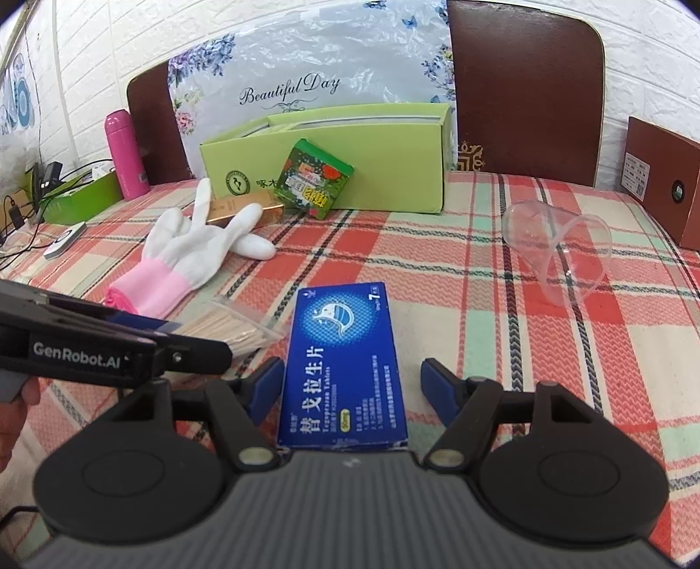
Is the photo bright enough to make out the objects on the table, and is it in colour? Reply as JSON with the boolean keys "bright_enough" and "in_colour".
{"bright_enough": true, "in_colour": true}
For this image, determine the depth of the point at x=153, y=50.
It's 42.4 cm away.
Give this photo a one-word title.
Tabletop
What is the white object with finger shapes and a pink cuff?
A glove
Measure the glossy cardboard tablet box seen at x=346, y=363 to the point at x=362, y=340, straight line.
Estimated: 1.5 cm.
